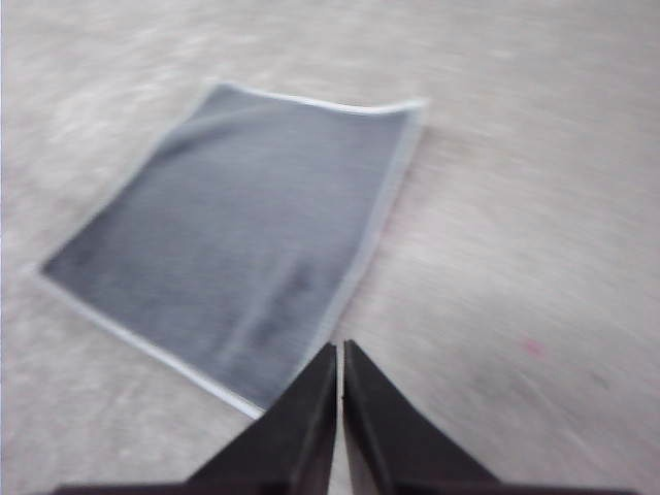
Question: What margin of depth does the cloth located at column 242, row 231 have over pixel column 137, row 383 in millimetres?
Answer: 52

Question: camera to pixel column 352, row 381 distance pls
I need it in millimetres.
Answer: 102

Question: Let me know the depth of pixel column 34, row 286. I need it in millimetres.
Answer: 356

Question: From this vantage point, how far off is pixel column 216, row 158 in millimetres?
Answer: 400

Question: Pixel column 607, row 114 to the cloth located at column 242, row 231, how far in millimetres?
Answer: 293

